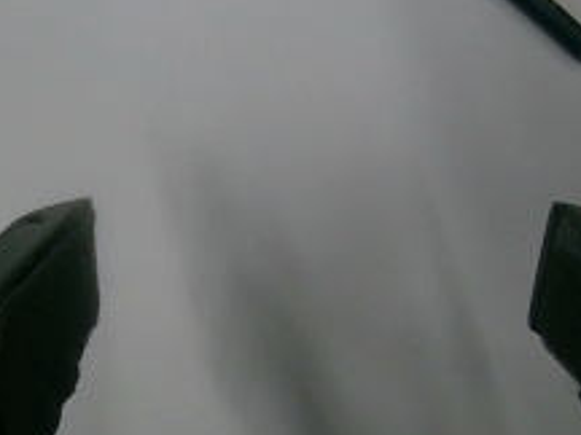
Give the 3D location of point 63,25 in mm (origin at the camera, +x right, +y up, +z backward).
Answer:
(-57, 48, -141)

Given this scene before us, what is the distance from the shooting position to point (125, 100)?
0.458 ft

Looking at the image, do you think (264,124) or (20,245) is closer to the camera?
(20,245)

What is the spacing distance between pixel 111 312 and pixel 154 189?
31mm

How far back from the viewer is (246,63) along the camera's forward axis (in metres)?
0.139

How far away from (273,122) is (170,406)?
7.1 cm

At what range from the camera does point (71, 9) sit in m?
0.141

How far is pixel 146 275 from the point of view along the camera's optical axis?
0.137m

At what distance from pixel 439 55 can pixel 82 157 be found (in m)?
0.088

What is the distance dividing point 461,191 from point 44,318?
0.094 m

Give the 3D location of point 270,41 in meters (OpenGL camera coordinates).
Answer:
(-0.005, 0.042, -0.139)

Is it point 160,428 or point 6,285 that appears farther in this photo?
point 160,428

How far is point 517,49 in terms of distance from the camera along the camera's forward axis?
5.34 inches

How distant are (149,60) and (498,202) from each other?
0.088 meters

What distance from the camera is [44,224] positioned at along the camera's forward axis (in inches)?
3.28

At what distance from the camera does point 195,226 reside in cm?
13.7

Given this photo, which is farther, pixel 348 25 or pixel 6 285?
pixel 348 25

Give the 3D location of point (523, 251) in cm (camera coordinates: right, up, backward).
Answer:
(5.2, -0.7, -13.3)

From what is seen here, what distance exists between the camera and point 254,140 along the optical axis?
0.451 feet

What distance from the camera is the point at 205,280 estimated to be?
136 millimetres

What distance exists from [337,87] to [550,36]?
0.049 meters
